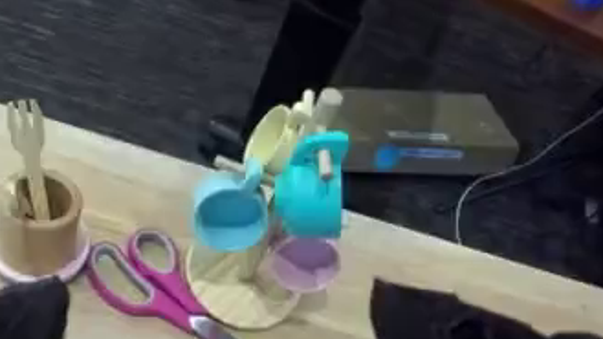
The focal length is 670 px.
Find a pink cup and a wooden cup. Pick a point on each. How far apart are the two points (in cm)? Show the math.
Pink cup: pixel (305, 259), depth ≈ 51.4 cm
Wooden cup: pixel (35, 242), depth ≈ 47.4 cm
Difference across the image ≈ 19.6 cm
Depth difference = 51.4 - 47.4 = 4.0 cm
Distance = √(difference across the image² + depth difference²) = √(19.6² + 4.0²) = 20.0 cm
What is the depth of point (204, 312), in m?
0.52
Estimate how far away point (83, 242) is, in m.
0.53
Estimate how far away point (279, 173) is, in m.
0.42
